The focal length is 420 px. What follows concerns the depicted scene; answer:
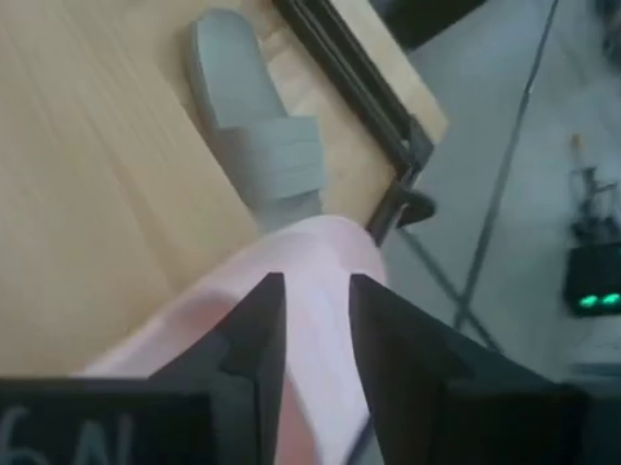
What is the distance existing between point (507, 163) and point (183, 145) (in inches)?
114.25

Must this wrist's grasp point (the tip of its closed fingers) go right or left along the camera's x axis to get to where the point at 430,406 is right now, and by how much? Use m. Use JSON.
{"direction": "right", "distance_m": 0.018}

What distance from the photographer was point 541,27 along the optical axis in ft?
12.426

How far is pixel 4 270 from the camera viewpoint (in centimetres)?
14.4

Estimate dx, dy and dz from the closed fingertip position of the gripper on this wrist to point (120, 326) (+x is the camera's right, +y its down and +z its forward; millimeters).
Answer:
(-78, 21, 56)

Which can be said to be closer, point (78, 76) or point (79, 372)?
point (79, 372)

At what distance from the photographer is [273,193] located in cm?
36.9

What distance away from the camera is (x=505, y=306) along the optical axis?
235.6 centimetres

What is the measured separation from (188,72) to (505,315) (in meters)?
2.327

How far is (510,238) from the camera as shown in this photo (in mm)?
2568

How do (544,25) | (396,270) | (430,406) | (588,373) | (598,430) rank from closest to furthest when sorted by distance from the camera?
(598,430), (430,406), (396,270), (588,373), (544,25)

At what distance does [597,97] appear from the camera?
4.245 metres

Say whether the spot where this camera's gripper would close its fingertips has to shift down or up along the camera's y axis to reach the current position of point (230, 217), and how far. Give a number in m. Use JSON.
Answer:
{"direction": "up", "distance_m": 0.025}

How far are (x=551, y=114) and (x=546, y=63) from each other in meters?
0.499

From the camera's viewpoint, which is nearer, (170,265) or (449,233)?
(170,265)

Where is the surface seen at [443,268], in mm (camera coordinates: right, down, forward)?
(625, 168, 2078)

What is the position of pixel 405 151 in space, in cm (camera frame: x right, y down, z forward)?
(12.6, -10.9, 57.8)

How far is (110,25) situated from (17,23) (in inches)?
1.60

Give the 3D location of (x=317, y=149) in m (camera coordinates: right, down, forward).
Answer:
(0.006, -0.079, 0.402)

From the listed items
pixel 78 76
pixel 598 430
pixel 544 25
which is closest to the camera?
pixel 598 430

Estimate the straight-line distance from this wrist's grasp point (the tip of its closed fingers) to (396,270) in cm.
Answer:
178.8

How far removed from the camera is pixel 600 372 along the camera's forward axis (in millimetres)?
2689

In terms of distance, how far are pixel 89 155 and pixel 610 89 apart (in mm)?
5585

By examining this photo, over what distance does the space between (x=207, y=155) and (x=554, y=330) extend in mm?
2930

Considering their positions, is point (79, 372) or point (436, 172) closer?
point (79, 372)

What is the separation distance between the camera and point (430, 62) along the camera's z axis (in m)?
2.453

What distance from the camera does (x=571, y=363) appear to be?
106.12 inches
